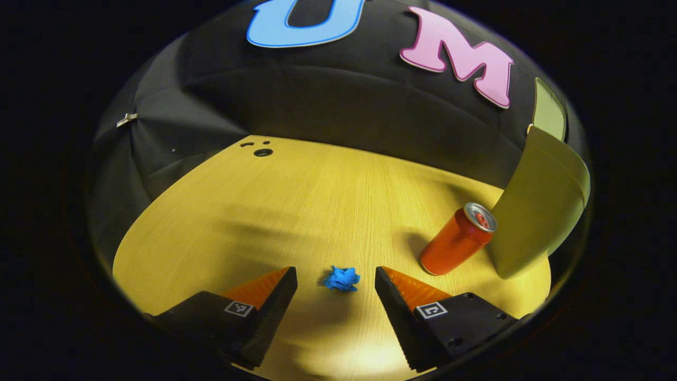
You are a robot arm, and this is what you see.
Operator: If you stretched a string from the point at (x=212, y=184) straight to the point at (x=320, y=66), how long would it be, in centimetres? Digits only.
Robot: 40.2
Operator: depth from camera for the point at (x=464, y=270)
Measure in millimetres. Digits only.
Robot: 205
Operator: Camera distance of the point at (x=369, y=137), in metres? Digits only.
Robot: 0.478
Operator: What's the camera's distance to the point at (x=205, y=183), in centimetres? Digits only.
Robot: 28.7
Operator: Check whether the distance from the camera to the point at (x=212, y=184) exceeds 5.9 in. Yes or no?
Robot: yes
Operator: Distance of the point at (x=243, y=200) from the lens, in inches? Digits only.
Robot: 10.7
